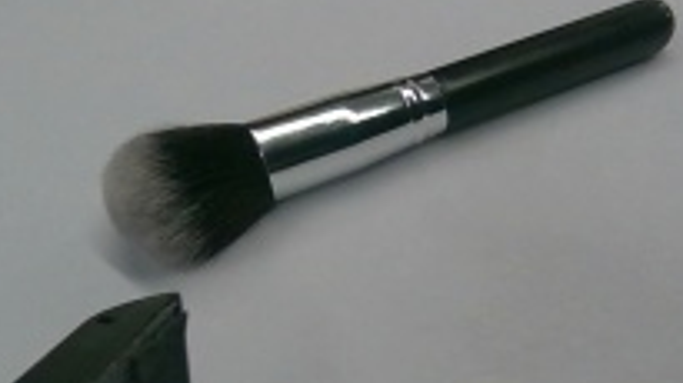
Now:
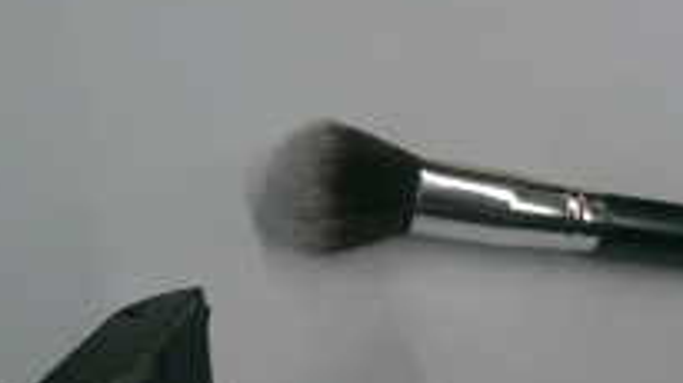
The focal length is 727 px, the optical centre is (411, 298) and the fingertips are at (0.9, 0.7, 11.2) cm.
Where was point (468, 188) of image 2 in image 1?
[302, 126]
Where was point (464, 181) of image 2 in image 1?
[296, 121]
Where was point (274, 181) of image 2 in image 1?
[119, 215]
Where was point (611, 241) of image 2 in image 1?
[458, 108]
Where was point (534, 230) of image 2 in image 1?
[385, 132]
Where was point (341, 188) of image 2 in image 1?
[185, 182]
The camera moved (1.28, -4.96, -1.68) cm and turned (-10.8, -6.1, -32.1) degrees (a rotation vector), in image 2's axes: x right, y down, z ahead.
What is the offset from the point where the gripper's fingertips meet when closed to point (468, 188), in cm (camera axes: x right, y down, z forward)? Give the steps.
Same point in image 1: (302, 126)
Lens distortion: small
Corrected for the turn = (302, 126) rotated by (10.8, 6.1, 32.1) degrees = (526, -32)
Shift in y = -32 - 188 = -220 px
Pixels from centre = -32 - 298 = -330 px
Depth = (focal length × move down - pixels from centre × move ahead) / shift = (727 × (-4.96) - (-330) × (-1.68)) / (-220) = (-3605.92 - 554.4) / (-220) = -4160.32 / (-220) = 18.9 cm
Right of the camera = (x - centre x) × depth / focal length = (468 - 411) × 18.9 / 727 = 1.5 cm
Down from the camera = (y - centre y) × depth / focal length = (188 - 298) × 18.9 / 727 = -2.9 cm
From the fingertips = (right, down, depth) - fingertips = (1.5, -2.9, 18.9) - (0.9, 0.7, 11.2) = (0.6, -3.6, 7.7) cm
If I closed now, would that point be between the fingertips? no
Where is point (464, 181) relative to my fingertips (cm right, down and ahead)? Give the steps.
Same point in image 1: (296, 121)
Lens distortion: small
Corrected for the turn = (296, 121) rotated by (10.8, 6.1, 32.1) degrees = (523, -41)
Shift in y = -41 - 181 = -222 px
Pixels from centre = -41 - 298 = -339 px
Depth = (focal length × move down - pixels from centre × move ahead) / shift = (727 × (-4.96) - (-339) × (-1.68)) / (-222) = (-3605.92 - 569.52) / (-222) = -4175.44 / (-222) = 18.8 cm
Right of the camera = (x - centre x) × depth / focal length = (464 - 411) × 18.8 / 727 = 1.4 cm
Down from the camera = (y - centre y) × depth / focal length = (181 - 298) × 18.8 / 727 = -3.0 cm
From the fingertips = (right, down, depth) - fingertips = (1.4, -3.0, 18.8) - (0.9, 0.7, 11.2) = (0.5, -3.7, 7.6) cm
If I closed now, would that point be between the fingertips? no
